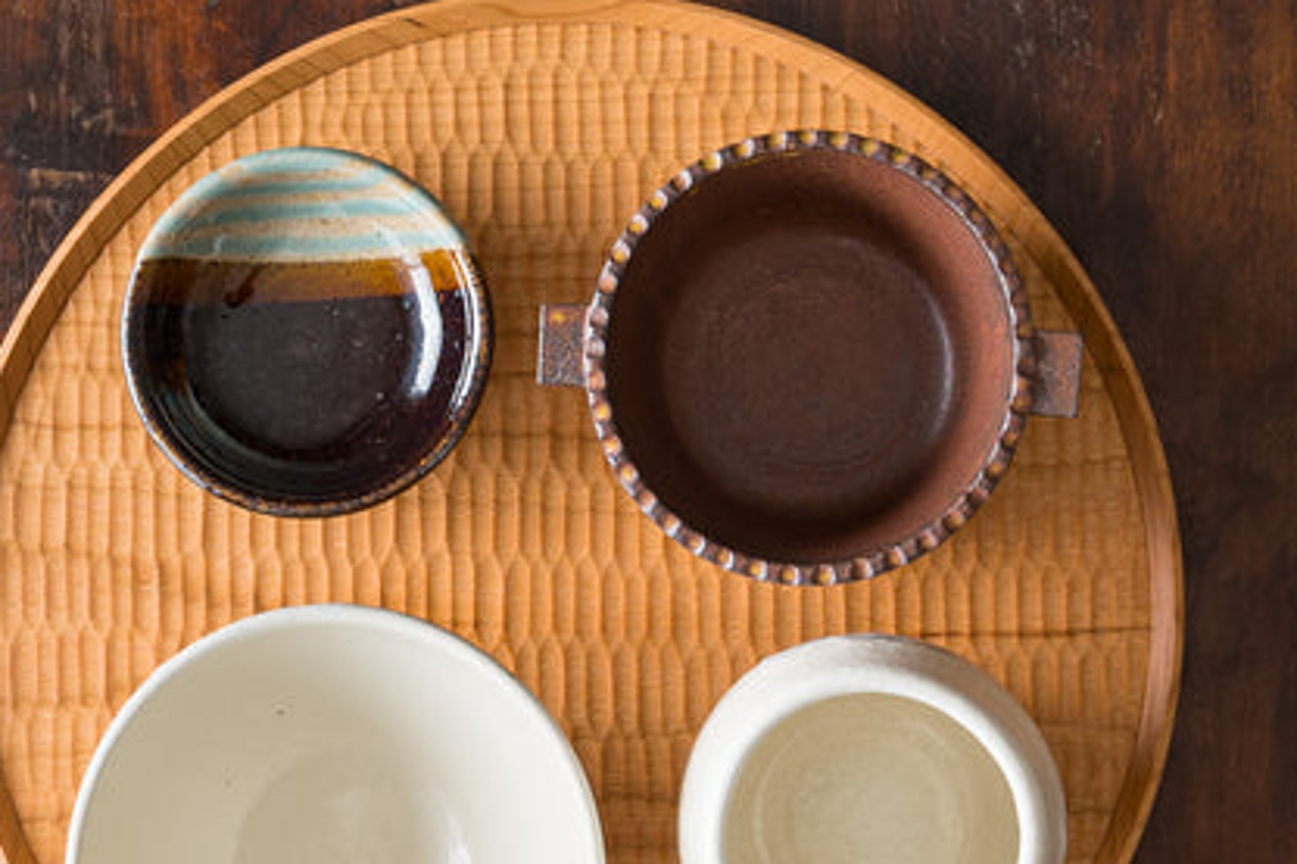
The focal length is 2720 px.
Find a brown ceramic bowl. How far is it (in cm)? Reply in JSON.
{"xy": [815, 357], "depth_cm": 61.0}
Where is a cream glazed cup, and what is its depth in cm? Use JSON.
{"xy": [871, 831], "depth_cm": 60.9}
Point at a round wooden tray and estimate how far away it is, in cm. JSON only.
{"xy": [565, 575], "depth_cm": 60.7}
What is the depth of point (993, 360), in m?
0.590
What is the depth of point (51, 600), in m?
0.608
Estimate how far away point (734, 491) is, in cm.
60.6
